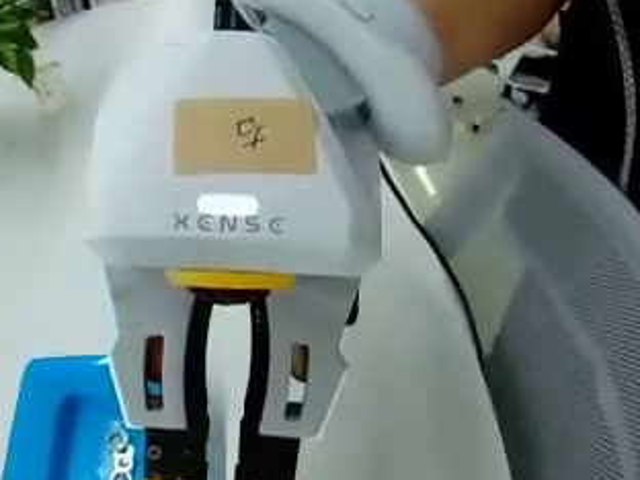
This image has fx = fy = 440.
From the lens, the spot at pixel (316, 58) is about 8.6cm away.
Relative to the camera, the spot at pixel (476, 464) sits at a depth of 27.7cm.
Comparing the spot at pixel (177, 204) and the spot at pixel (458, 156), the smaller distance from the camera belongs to the spot at pixel (177, 204).
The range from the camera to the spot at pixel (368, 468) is 27.1cm.
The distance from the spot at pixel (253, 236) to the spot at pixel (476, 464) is 29.1cm.
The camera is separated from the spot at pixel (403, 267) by 41.1cm.
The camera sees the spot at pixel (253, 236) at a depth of 7.4cm.
